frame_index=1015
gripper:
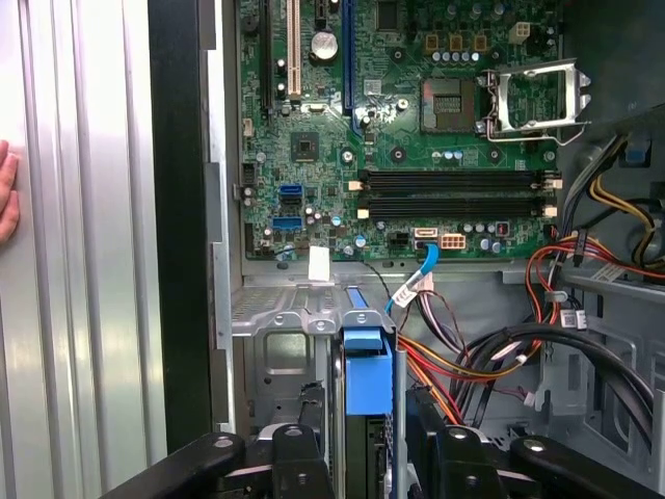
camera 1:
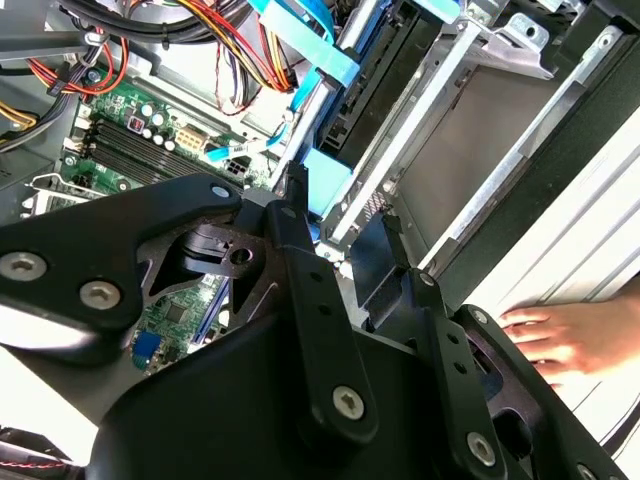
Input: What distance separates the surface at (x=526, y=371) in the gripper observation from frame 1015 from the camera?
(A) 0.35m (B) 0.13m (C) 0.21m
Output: A
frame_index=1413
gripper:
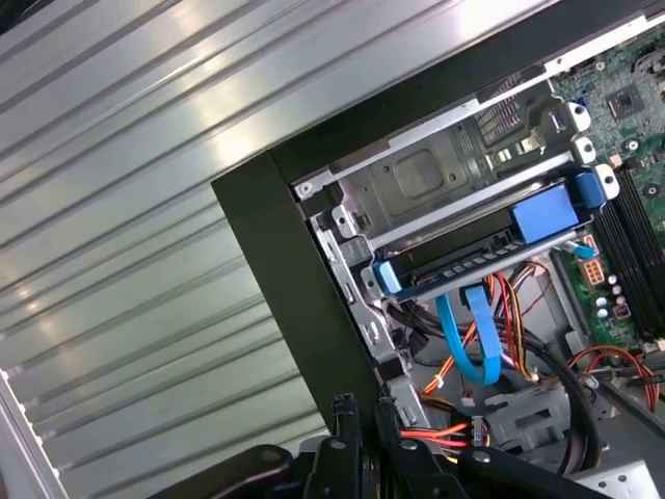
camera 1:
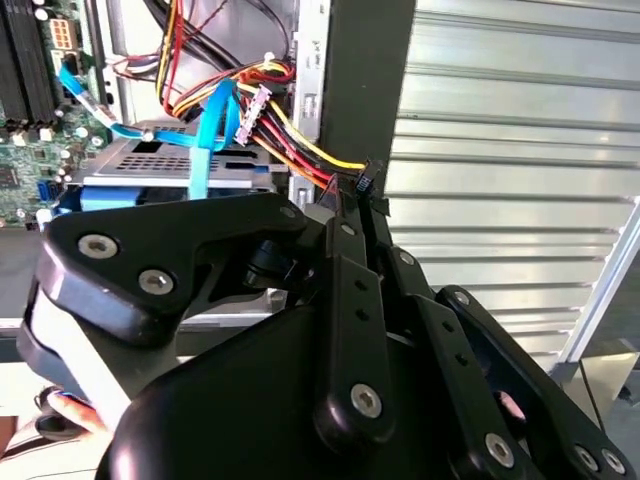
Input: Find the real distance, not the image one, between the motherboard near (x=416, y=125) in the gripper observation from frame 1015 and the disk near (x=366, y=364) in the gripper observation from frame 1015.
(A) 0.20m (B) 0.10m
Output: A
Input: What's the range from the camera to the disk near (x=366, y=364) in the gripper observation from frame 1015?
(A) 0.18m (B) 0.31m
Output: A
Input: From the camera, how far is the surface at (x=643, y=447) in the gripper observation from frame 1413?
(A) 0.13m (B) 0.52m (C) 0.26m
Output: C
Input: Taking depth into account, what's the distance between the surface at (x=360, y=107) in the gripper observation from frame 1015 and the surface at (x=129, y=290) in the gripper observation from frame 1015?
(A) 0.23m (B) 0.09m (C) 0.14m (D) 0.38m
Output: A
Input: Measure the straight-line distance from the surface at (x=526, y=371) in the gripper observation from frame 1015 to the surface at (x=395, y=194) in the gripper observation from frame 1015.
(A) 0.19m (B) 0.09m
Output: A
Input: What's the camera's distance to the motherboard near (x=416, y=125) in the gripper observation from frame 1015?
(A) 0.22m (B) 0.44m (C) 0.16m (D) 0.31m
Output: D
